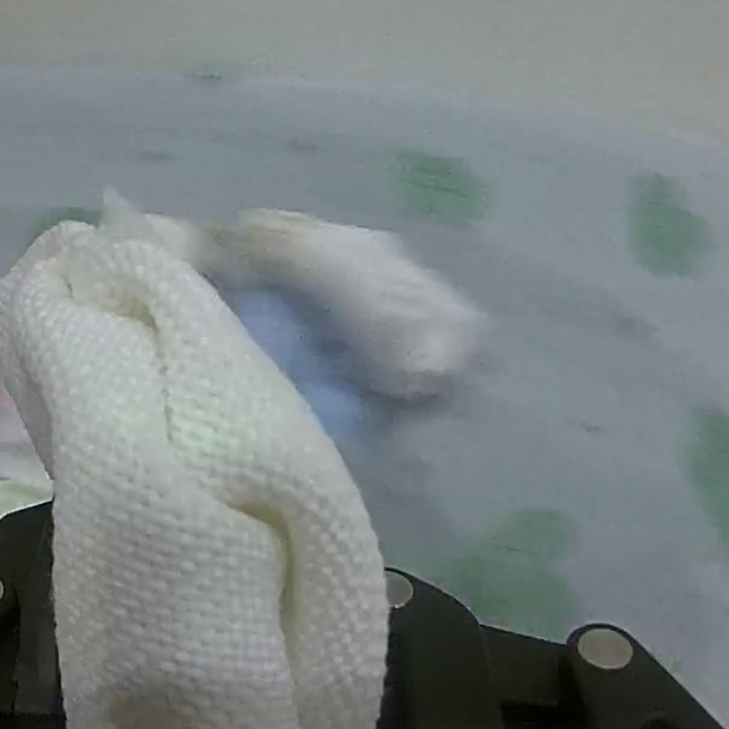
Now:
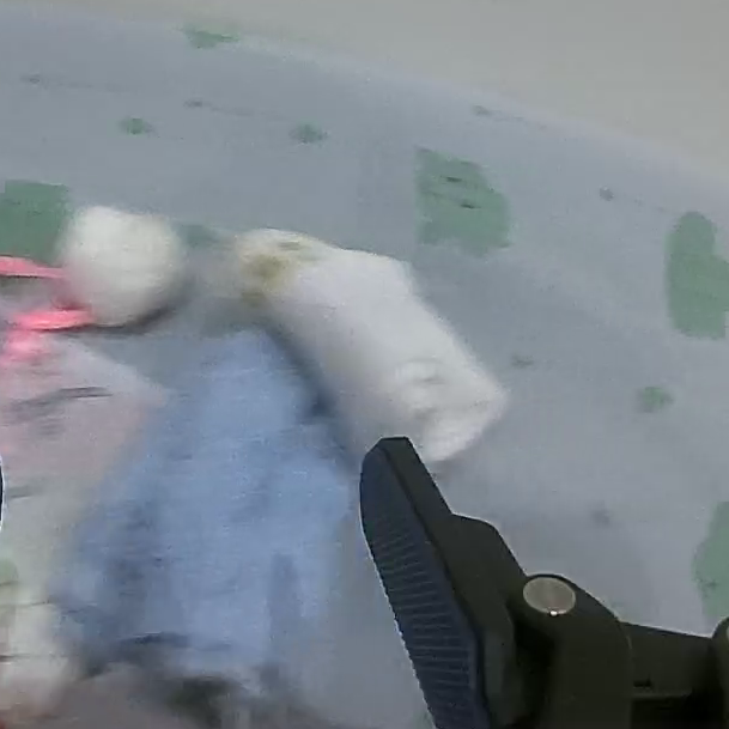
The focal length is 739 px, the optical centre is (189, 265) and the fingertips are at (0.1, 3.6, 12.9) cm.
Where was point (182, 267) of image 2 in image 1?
[208, 258]
